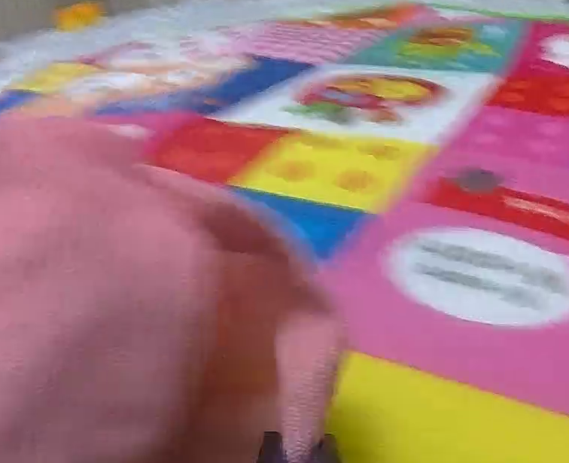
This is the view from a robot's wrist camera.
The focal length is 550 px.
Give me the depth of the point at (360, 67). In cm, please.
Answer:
56.8 centimetres or so.
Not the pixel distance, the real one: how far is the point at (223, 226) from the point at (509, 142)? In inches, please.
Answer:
About 11.3 inches, straight-line.
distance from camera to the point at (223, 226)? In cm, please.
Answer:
I'd say 13.5 centimetres.
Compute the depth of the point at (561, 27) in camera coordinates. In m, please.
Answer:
It's 0.573 metres away.
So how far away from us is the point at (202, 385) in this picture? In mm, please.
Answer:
The camera is 128 millimetres from the point at (202, 385).
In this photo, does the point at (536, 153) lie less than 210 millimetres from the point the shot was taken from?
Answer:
no
